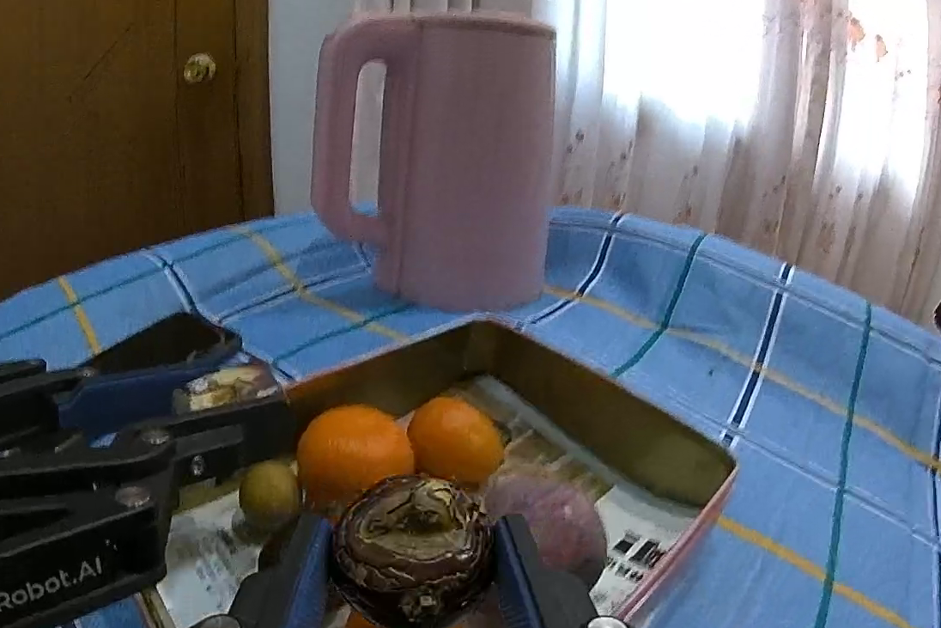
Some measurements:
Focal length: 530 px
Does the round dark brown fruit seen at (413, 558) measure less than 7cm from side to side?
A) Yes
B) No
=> A)
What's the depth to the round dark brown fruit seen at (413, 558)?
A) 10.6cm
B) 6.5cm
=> A)
